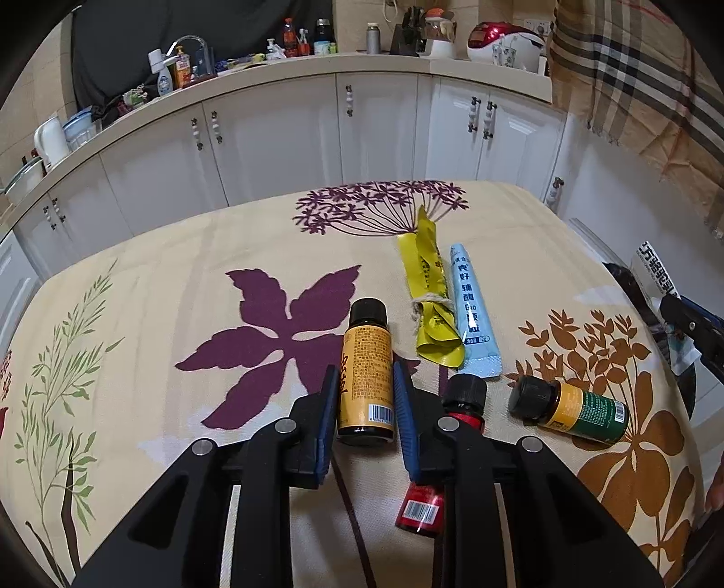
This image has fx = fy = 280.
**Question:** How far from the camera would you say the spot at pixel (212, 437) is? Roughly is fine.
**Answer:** approximately 4 inches

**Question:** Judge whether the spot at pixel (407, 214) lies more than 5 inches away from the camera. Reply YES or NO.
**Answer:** YES

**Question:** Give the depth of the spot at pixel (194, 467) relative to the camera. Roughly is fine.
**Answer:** approximately 2 inches

